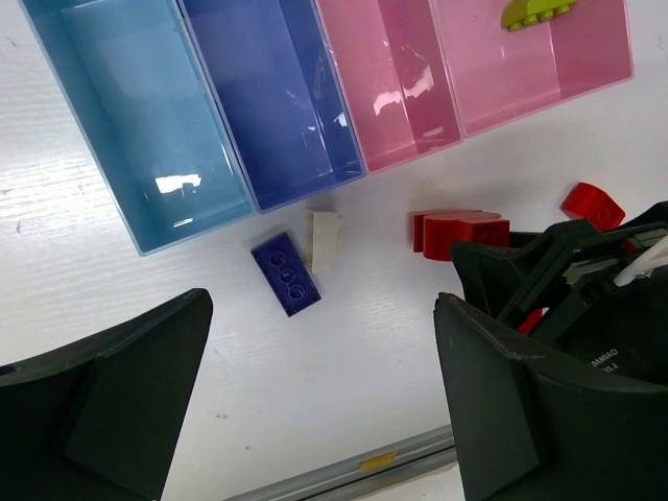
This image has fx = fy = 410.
Question: Which of the metal strip at pixel 313,477 and the point at 95,392 is at the greater distance from the camera?
Answer: The metal strip at pixel 313,477

Question: Would you say the point at 483,80 lies more than 20 cm from where the camera is? (Y/N)
Answer: Y

Question: I'm wondering how far the dark blue brick at pixel 285,273 is from the table at pixel 376,344. (in cm)
Answer: About 11.2 cm

Question: For this image, determine the depth of the containers at pixel 136,115. (in cm)
Answer: About 28.5 cm

Question: How far is the dark blue brick at pixel 285,273 from me, looking through this camera? (in cm)
Answer: About 33.1 cm

Question: what is distance of the point at 502,446 to the camera
(in cm)
Answer: About 8.7 cm

